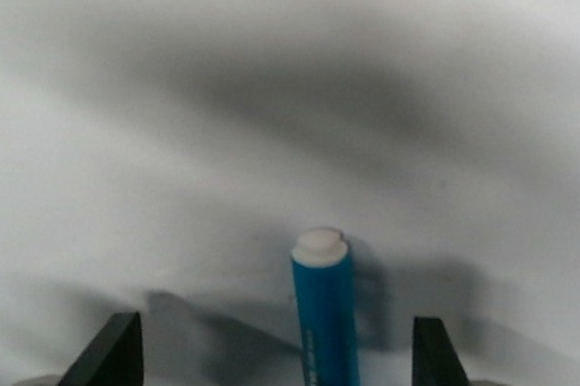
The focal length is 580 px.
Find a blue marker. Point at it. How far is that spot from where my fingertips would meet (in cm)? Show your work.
Where the fingertips would meet: at (281, 340), depth ~ 16.4 cm
Blue marker: at (320, 253), depth ~ 15.7 cm
Ahead = object depth - fingertip depth = 15.7 - 16.4 = -0.7 cm
Right of the fingertips ~ 1.1 cm
Down from the fingertips ~ -2.6 cm
Total distance = sqrt(ahead**2 + right**2 + down**2) = sqrt((-0.7)**2 + 1.1**2 + (-2.6)**2) = 2.9 cm
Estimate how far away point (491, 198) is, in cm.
16.1
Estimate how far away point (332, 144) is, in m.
0.159
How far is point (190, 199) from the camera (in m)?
0.164
